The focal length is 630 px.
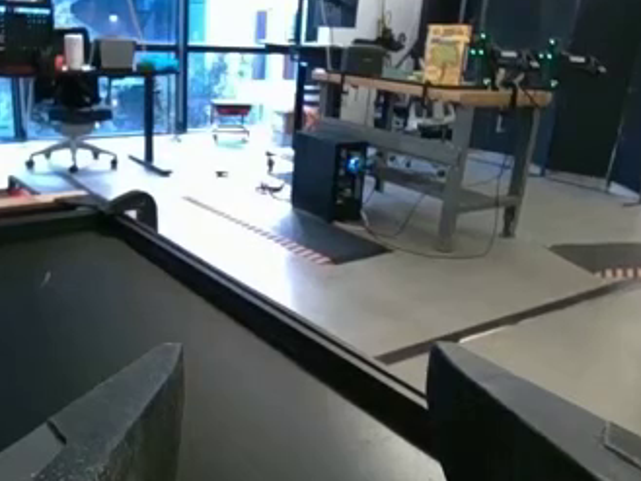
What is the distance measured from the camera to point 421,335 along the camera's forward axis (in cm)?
268.9

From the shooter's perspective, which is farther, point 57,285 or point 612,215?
point 612,215

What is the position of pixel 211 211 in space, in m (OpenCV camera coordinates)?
(-0.707, -0.186, 4.052)

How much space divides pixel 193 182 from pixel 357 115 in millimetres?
1266

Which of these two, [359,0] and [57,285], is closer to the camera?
[57,285]

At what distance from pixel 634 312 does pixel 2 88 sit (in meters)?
4.211

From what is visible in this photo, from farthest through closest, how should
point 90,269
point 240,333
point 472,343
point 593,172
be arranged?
point 593,172 → point 472,343 → point 90,269 → point 240,333

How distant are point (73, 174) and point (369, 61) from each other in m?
2.155

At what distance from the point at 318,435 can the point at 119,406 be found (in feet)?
1.138

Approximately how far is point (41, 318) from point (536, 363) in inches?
91.27

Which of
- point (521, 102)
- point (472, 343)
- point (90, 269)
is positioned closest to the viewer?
point (90, 269)

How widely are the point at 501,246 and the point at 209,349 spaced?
3.548m

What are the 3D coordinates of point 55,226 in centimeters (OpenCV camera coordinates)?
(-33.3, -1.7, 77.0)

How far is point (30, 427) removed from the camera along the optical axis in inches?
14.99

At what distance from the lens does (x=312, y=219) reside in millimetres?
4095

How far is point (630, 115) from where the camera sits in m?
4.504

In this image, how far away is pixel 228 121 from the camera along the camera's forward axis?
5.493 metres

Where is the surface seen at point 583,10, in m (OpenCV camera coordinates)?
(1.768, -1.553, 4.550)

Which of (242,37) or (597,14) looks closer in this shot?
(597,14)

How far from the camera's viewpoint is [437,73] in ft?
10.480

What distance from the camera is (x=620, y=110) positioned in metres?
4.537

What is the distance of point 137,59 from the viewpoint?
485.4 centimetres

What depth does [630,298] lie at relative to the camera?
3278mm
